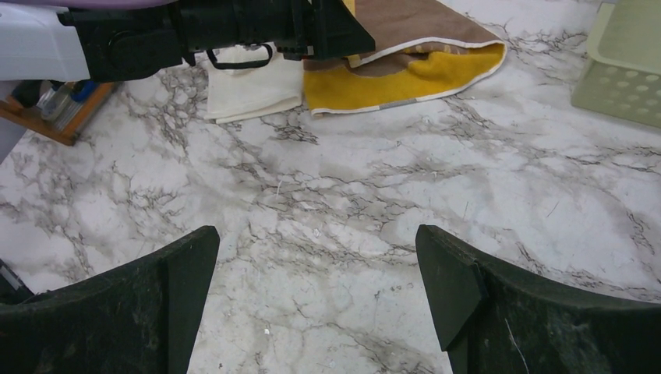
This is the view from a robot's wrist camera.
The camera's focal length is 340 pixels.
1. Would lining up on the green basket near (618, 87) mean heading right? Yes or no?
yes
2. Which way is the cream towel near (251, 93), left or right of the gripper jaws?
left
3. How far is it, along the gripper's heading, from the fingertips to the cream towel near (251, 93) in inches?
approx. 13.3 in
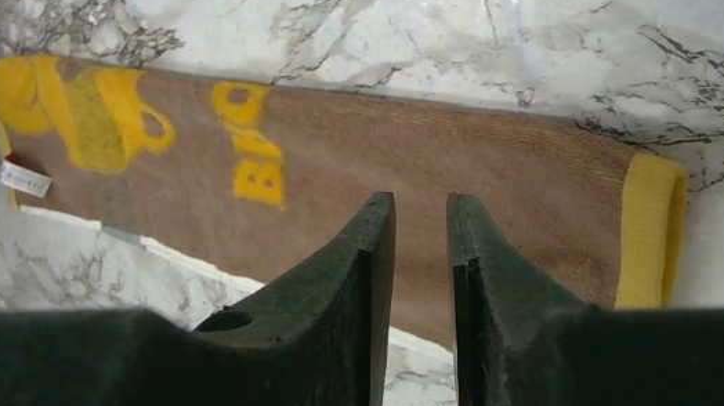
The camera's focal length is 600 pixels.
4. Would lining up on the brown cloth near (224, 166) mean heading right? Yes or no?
no
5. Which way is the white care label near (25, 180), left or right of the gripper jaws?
left
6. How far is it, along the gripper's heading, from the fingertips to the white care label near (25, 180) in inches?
approx. 7.1 in
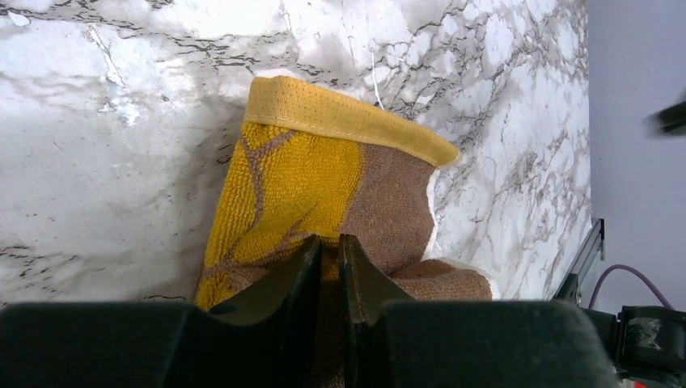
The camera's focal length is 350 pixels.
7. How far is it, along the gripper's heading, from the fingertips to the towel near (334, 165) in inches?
approx. 0.8 in
